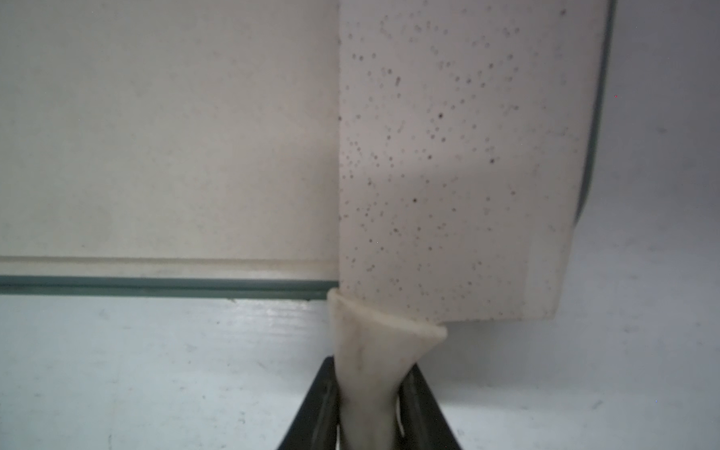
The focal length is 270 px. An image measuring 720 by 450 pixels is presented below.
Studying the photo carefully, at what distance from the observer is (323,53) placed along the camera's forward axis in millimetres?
76

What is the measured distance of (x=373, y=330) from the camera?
0.076m

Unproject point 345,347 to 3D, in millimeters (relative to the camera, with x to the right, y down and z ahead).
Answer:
(-4, 32, 77)

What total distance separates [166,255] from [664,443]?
19.3 cm

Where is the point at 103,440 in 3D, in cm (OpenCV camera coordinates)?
(-10.8, 8.5, 11.6)

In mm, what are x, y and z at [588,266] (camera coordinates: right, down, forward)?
(75, 13, 89)

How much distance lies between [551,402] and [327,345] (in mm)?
85

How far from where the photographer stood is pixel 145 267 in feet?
0.313

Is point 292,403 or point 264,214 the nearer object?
point 264,214

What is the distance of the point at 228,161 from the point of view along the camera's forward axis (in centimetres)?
8.4

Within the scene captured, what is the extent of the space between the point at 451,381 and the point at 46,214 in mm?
152

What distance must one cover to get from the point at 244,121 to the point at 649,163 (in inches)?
4.85

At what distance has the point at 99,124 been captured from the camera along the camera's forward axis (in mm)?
83

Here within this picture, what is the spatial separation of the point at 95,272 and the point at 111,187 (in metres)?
0.031

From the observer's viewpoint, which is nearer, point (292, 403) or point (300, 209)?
point (300, 209)

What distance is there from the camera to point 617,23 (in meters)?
0.074

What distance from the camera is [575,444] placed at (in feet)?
0.342

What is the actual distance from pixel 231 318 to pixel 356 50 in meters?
0.092

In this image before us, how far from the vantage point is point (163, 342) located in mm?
104

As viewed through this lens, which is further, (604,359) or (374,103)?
(604,359)

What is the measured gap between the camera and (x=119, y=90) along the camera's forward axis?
0.081 m
